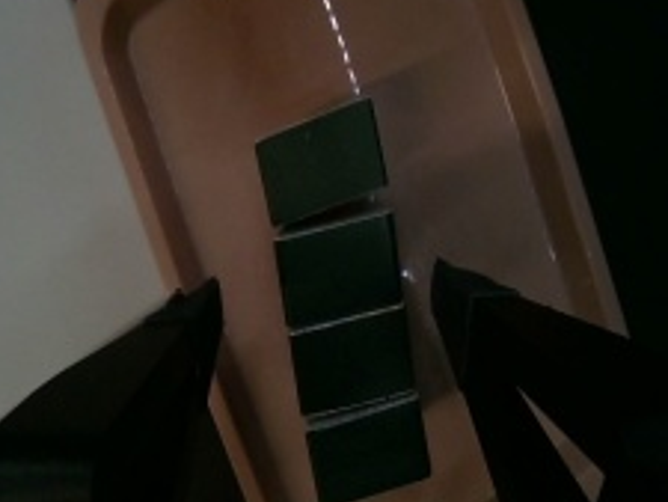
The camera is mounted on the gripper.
Query: wondering how long the sushi roll is
In centimeters, please.
Result: That's around 3.7 centimetres.
Query: If I drew a straight line from the sushi roll at x=336, y=307 to the pink tray at x=191, y=40, how long would it be (centimeters)?
Result: Somewhere around 9.5 centimetres.
